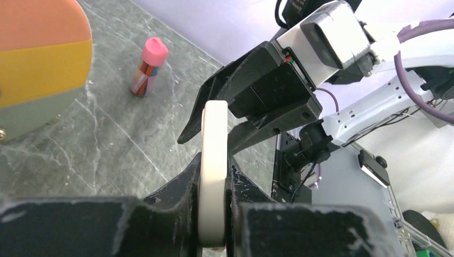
[request] What gripper opening do I need for the small pink-capped tube located at (155, 52)?
a: 1.7 cm
b: 0.4 cm
c: 0.8 cm
d: 3.6 cm
[reply] d
[request] Camera distance of the small pink-capped tube located at (155, 52)?
a: 188.4 cm
b: 18.9 cm
c: 87.6 cm
d: 40.7 cm
[reply] d
